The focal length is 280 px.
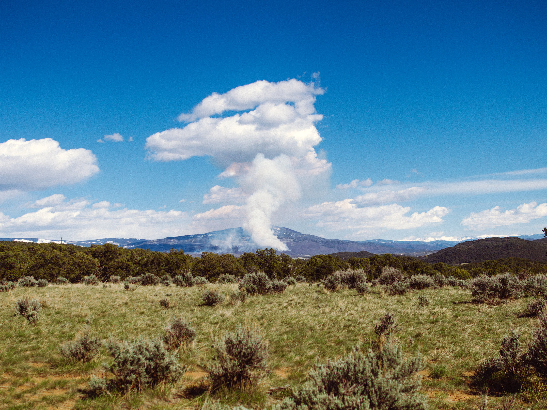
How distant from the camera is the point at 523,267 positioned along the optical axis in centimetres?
4525

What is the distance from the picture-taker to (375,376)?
148 inches

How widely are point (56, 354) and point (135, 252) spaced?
4137 cm

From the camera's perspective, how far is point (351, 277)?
19.8m

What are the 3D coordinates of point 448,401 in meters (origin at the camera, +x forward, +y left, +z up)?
(5.06, -3.09, -3.50)

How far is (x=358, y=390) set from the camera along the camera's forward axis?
3544 millimetres

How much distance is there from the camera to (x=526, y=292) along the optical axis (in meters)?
14.0

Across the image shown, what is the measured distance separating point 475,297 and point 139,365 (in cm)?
1436

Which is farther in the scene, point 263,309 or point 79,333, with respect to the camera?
point 263,309

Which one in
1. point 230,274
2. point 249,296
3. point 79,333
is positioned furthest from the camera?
point 230,274

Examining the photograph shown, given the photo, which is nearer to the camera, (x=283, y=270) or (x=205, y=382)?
(x=205, y=382)

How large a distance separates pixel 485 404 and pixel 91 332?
1074cm

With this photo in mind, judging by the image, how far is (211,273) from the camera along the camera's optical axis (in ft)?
137

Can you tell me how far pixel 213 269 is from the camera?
137ft

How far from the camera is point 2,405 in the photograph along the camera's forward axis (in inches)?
188

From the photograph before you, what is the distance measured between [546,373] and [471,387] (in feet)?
4.09

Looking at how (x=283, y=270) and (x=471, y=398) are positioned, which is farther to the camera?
(x=283, y=270)

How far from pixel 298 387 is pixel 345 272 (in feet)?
57.7

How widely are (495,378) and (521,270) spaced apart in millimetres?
52454

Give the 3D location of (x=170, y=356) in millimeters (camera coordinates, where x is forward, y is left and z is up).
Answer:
(5481, 2037, -3010)

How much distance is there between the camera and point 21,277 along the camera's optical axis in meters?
33.1

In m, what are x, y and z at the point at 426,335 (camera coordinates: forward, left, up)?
(8.75, -4.66, -4.03)

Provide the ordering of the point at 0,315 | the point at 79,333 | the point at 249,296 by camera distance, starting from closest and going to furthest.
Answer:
the point at 79,333
the point at 0,315
the point at 249,296
